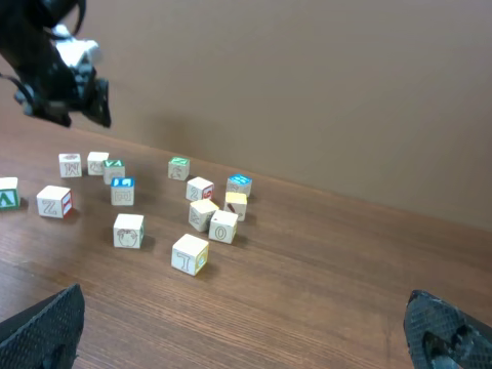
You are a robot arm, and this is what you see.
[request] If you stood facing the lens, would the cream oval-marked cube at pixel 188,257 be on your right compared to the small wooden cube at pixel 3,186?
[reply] No
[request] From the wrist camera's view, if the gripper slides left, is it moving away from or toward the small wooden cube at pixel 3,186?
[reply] Toward
